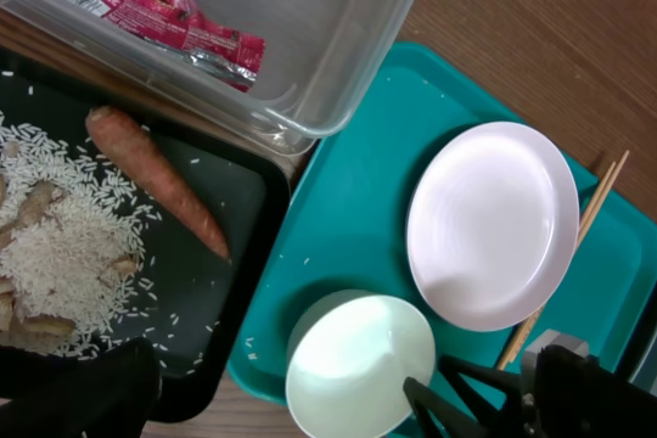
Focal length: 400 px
1. Please give the horizontal and the vertical move that line up the jaws with the carrot at x=123, y=141.
13.7 cm left, 1.0 cm up
2. Still short of the black tray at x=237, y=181 after the jaws advance 50 cm straight ahead? Yes or no?
no
3. For alignment with the black tray, is a rightward move of the end effector required? Yes or no?
no
4. Tell me the distance from the viewpoint to the carrot at x=123, y=141.
24.0 cm
